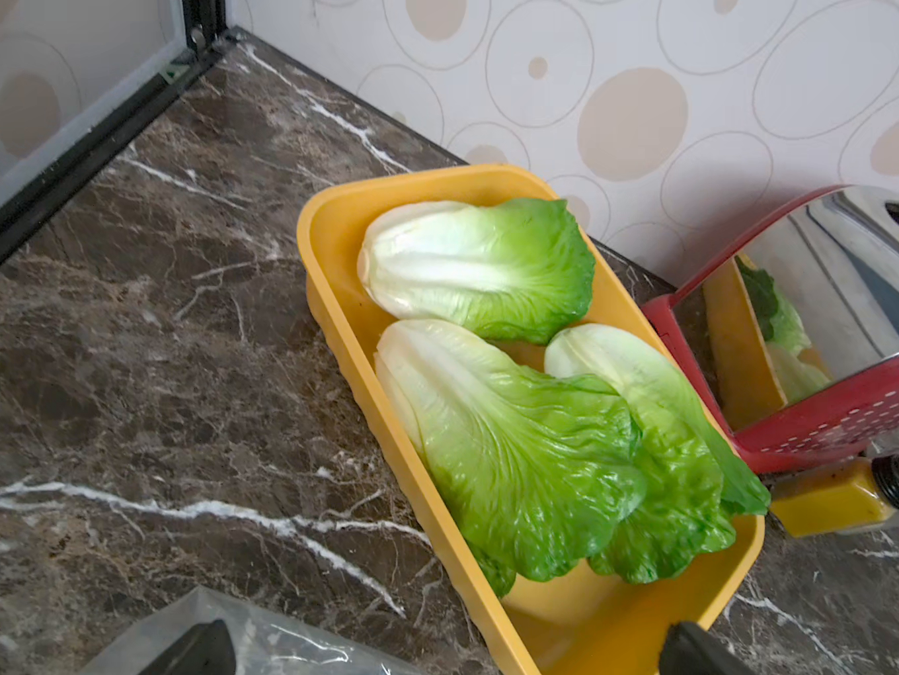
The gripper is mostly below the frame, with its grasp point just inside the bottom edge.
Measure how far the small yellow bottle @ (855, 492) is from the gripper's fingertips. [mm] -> 450
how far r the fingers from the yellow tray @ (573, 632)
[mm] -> 255
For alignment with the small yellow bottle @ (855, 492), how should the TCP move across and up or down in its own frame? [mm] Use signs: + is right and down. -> [350, 149]
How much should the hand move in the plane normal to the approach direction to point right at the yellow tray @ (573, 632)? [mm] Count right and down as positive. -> [92, 190]
